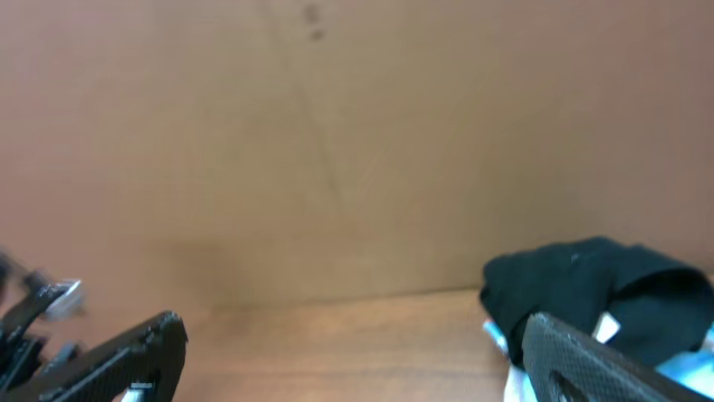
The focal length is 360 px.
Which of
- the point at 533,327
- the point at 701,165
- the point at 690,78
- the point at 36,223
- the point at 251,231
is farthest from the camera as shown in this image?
the point at 36,223

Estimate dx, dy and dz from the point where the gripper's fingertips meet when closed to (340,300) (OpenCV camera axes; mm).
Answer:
(-28, 181, 677)

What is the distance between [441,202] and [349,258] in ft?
0.69

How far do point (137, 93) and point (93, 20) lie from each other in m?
0.10

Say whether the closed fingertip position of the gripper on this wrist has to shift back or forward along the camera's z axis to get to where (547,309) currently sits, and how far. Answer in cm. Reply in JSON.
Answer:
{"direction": "forward", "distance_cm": 30.5}

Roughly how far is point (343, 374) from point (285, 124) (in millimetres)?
436

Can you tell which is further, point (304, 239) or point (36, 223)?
point (36, 223)

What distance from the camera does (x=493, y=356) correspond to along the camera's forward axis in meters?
0.58

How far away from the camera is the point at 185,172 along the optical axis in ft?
1.96

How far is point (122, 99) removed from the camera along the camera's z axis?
20.52 inches

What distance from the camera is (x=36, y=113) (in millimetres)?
556

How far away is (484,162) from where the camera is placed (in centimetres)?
52.3

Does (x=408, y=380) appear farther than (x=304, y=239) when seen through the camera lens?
No

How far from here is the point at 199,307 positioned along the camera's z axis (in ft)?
2.83

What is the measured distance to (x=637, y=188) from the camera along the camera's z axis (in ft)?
1.72

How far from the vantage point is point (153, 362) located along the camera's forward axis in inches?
3.16

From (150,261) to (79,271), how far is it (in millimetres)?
213

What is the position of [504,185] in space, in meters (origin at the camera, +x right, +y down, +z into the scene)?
(0.228, -0.020, 0.545)

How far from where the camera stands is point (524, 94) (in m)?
0.46

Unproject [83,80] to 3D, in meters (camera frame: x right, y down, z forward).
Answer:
(-0.385, -0.168, 0.509)

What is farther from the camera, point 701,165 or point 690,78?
point 701,165

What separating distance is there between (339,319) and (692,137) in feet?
2.06

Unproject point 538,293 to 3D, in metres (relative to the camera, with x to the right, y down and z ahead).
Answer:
(0.215, 0.109, 0.419)

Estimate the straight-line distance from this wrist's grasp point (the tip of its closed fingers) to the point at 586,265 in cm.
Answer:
40.2

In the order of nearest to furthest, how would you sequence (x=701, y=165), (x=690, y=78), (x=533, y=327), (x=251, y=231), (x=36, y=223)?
(x=533, y=327) < (x=690, y=78) < (x=701, y=165) < (x=251, y=231) < (x=36, y=223)

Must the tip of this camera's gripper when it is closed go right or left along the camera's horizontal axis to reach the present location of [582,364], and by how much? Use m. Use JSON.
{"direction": "right", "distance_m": 0.046}

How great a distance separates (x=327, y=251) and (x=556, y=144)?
1.362 ft
